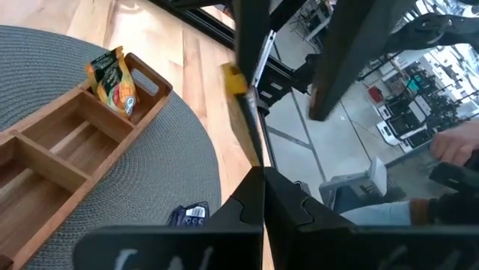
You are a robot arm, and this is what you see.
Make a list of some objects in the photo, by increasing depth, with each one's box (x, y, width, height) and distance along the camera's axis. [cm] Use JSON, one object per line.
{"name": "wooden compartment tray", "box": [0, 53, 172, 217], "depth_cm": 20.4}
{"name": "snack bag", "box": [85, 46, 38, 49], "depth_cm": 25.4}
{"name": "snack bag", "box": [96, 57, 42, 61], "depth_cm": 28.8}
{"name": "dark blue packet", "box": [168, 202, 42, 25], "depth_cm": 30.2}
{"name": "gray round placemat", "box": [0, 26, 221, 243], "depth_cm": 34.1}

